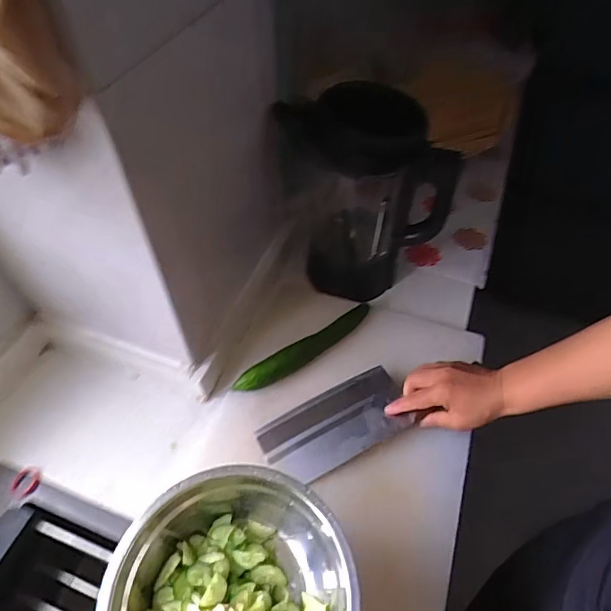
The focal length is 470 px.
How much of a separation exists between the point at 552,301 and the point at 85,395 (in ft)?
2.602

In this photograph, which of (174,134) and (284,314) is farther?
(284,314)

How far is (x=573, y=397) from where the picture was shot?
1.642ft

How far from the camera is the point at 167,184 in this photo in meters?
0.715

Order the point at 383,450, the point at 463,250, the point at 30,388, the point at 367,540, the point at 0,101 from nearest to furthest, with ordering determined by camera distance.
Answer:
1. the point at 0,101
2. the point at 367,540
3. the point at 383,450
4. the point at 30,388
5. the point at 463,250

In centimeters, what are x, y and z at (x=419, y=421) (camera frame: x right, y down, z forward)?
(14.6, 14.8, 59.7)

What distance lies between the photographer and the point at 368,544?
52.9 centimetres

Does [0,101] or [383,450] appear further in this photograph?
[383,450]

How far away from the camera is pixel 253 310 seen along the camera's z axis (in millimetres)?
750

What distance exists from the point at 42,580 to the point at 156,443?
21.5cm

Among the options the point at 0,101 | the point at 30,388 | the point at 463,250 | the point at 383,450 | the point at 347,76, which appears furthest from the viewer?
the point at 347,76

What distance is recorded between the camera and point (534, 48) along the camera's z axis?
3.407ft

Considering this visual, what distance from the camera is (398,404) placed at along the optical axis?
59.2 centimetres

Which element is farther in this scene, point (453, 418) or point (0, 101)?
point (453, 418)

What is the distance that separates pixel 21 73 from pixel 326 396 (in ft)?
1.561

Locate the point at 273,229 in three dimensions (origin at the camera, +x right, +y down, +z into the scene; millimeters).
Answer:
(-56, -132, 817)

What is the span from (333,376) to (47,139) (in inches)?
17.23

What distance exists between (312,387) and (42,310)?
399mm

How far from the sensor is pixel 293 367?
0.649 metres

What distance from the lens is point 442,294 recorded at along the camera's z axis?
2.525ft

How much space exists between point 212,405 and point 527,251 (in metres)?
0.606

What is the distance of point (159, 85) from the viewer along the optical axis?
0.550 m

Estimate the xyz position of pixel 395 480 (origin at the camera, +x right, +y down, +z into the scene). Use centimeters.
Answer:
(11.0, 21.3, 57.4)
